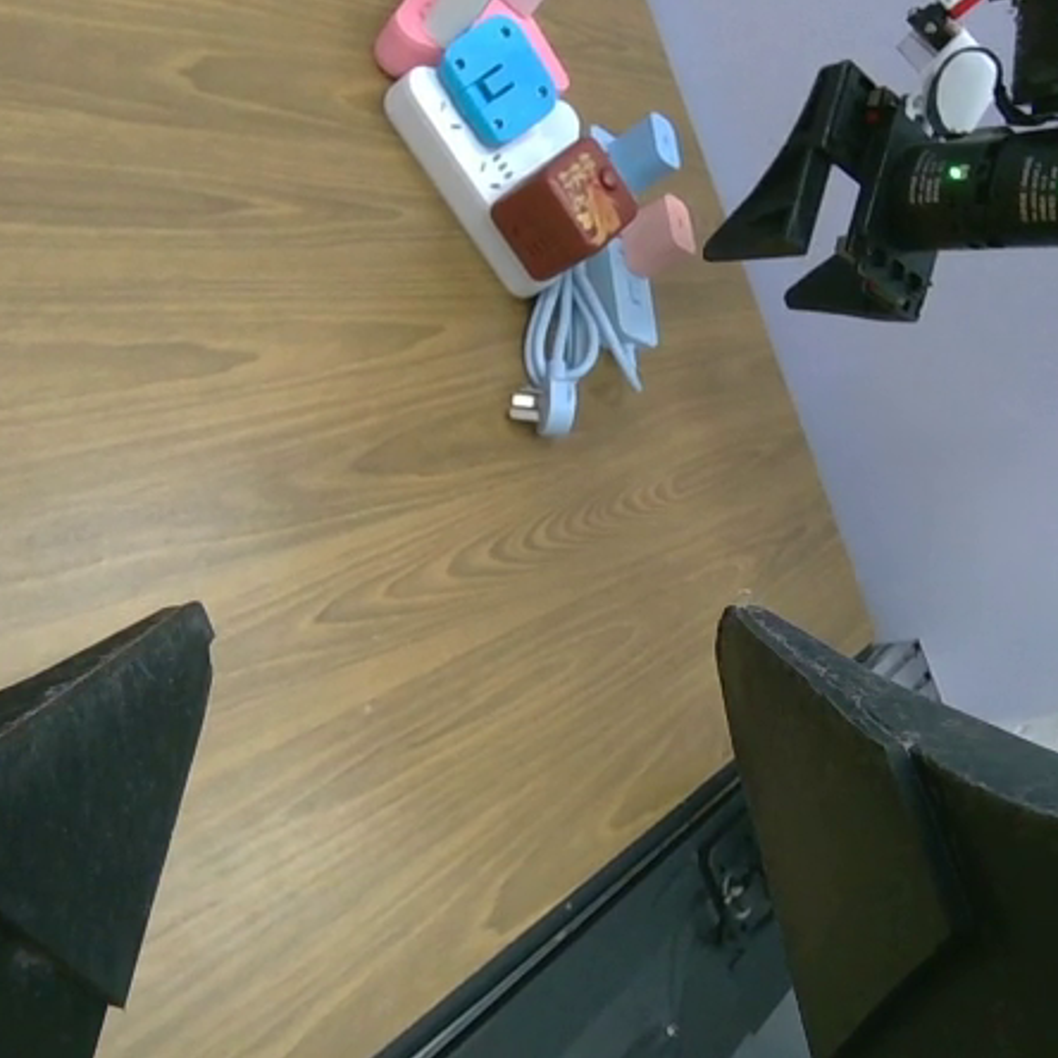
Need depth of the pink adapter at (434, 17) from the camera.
The depth is 0.547 metres.
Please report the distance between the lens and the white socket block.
About 0.550 metres.
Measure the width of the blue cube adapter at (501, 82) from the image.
I'd estimate 0.059 metres.
